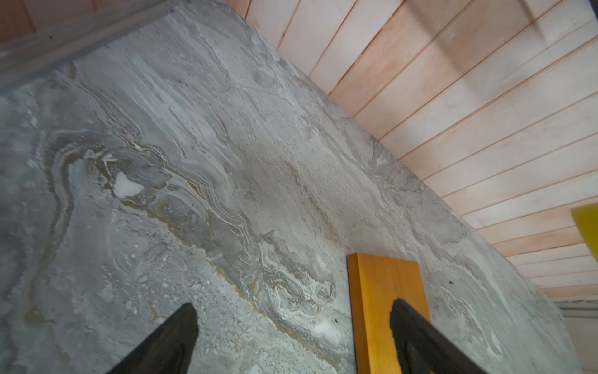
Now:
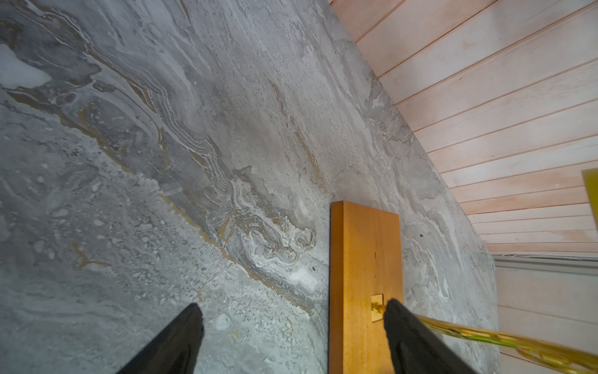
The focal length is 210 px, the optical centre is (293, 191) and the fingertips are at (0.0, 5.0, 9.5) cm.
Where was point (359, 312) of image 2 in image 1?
[387, 367]
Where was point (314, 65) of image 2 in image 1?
[320, 142]
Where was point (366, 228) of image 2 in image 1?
[383, 278]
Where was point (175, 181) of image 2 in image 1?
[217, 248]
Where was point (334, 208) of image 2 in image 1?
[350, 260]
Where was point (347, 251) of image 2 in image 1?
[367, 302]
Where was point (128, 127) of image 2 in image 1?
[187, 212]
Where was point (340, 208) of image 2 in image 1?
[355, 260]
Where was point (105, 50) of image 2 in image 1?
[175, 163]
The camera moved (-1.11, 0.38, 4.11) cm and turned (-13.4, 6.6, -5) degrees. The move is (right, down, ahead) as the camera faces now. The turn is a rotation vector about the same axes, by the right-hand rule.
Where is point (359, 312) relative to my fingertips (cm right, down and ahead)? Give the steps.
Same point in image 1: (387, 367)
Lens distortion: small, but non-square pixels can throw off triangulation
Estimated depth: about 21.3 cm
Right of the camera: about 6.7 cm
Down from the camera: about 11.6 cm
From the fingertips = (right, down, depth) - fingertips = (6.7, 11.6, 21.3) - (0.0, 5.0, 9.5) = (6.7, 6.6, 11.8) cm
Would closing now pinch that exact spot? no
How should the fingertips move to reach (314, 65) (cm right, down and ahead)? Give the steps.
Same point in image 1: (320, 142)
Lens distortion: small, but non-square pixels can throw off triangulation
Estimated depth: about 25.1 cm
Right of the camera: about 2.5 cm
Down from the camera: about -14.1 cm
From the fingertips = (right, down, depth) - fingertips = (2.5, -14.1, 25.1) - (0.0, 5.0, 9.5) = (2.5, -19.1, 15.6) cm
Would closing now pinch that exact spot? no
